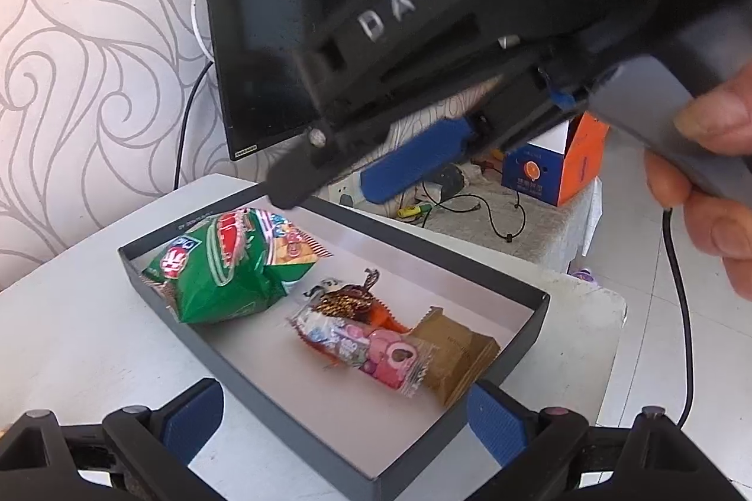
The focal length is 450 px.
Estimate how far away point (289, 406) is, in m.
0.26
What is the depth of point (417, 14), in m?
0.08
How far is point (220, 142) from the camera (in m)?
0.70
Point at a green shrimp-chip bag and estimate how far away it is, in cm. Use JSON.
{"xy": [236, 262], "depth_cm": 28.3}
